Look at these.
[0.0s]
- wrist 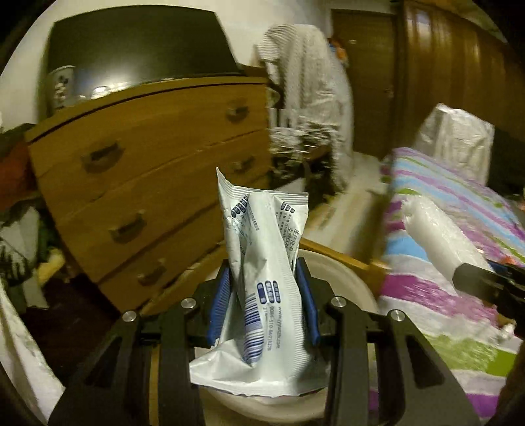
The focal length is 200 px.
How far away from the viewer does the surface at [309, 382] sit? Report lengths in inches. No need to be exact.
2 inches.

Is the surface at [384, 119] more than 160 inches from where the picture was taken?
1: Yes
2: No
2: No

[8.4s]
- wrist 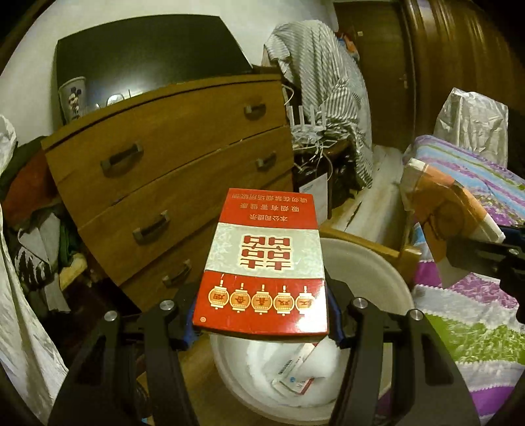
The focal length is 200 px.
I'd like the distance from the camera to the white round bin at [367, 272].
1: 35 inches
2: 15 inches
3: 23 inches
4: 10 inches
4: 10 inches

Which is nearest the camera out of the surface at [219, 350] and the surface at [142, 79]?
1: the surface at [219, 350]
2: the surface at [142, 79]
1: the surface at [219, 350]

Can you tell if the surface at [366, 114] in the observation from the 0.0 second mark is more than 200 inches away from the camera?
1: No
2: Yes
1: No

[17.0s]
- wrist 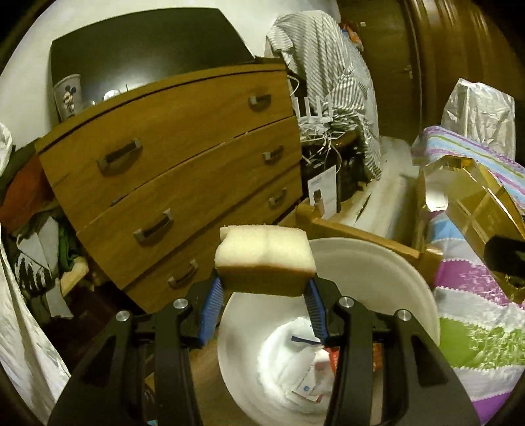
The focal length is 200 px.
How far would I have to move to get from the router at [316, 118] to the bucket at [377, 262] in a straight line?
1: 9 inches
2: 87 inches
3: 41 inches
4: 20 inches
3: 41 inches

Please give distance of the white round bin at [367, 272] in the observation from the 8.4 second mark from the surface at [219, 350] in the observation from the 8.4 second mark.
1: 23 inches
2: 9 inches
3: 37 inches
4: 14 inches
2: 9 inches

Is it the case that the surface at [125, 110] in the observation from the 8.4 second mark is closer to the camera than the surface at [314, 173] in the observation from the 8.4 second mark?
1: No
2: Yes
2: Yes

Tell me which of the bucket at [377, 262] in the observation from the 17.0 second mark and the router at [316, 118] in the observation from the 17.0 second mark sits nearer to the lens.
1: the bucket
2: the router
1: the bucket

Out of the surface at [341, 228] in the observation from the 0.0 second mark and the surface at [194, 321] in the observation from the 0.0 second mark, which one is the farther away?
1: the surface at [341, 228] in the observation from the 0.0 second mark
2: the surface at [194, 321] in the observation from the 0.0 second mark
1: the surface at [341, 228] in the observation from the 0.0 second mark

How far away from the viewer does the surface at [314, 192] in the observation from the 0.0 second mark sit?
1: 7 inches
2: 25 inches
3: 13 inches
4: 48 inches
4: 48 inches

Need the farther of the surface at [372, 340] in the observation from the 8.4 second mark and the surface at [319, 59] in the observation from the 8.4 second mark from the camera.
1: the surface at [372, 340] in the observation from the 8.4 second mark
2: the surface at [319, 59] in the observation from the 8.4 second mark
2: the surface at [319, 59] in the observation from the 8.4 second mark

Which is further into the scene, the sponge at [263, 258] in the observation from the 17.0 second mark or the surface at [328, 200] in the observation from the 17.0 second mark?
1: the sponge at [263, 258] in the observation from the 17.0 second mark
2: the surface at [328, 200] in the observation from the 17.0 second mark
2: the surface at [328, 200] in the observation from the 17.0 second mark

